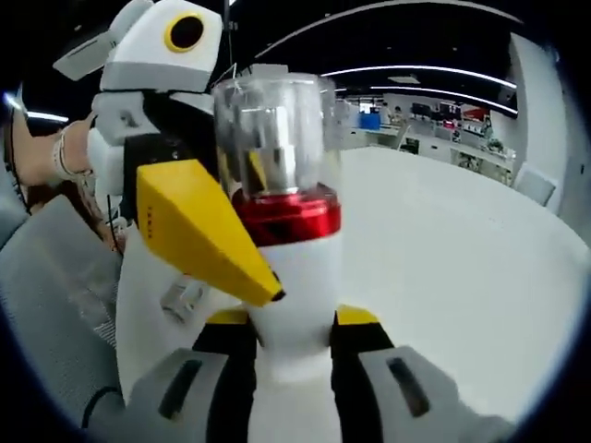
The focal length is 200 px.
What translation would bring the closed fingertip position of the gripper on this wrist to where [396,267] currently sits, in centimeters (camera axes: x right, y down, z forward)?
(10.9, -0.1, 7.2)

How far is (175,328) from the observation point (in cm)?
14.4

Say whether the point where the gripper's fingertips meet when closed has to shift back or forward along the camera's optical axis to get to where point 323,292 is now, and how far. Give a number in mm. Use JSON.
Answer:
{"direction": "back", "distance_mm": 60}

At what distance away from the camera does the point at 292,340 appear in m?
0.08

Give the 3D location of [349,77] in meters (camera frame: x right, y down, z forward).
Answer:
(1.604, -4.128, 4.304)

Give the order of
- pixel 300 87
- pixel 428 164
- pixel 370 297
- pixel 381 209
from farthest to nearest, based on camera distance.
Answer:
1. pixel 428 164
2. pixel 381 209
3. pixel 370 297
4. pixel 300 87

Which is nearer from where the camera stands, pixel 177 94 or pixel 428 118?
pixel 177 94

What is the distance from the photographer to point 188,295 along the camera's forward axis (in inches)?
6.17

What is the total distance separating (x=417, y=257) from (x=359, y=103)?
5.97m

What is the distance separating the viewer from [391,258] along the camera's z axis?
214 mm

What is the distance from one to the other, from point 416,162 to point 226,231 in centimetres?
84.1

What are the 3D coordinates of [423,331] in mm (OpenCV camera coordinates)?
(115, 99, 123)

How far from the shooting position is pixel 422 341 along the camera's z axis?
114mm

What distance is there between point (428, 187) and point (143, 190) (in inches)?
21.52

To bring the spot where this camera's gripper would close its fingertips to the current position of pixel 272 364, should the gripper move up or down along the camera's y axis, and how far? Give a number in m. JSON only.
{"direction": "down", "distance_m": 0.022}

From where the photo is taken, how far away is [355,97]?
4.72 m

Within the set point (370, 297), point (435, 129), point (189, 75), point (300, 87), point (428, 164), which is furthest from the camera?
point (435, 129)

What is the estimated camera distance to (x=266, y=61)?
3595 millimetres

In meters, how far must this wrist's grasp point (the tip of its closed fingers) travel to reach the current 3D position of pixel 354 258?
0.11

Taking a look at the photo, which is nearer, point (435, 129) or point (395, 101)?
point (435, 129)

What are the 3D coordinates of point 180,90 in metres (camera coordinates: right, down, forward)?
(-0.077, -0.088, 0.093)

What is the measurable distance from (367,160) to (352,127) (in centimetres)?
228.1

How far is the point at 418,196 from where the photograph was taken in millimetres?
369

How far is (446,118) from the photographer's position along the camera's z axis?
3043 millimetres

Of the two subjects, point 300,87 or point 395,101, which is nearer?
point 300,87

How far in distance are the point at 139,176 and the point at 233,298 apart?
17.3 centimetres

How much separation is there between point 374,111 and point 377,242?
5.85 metres
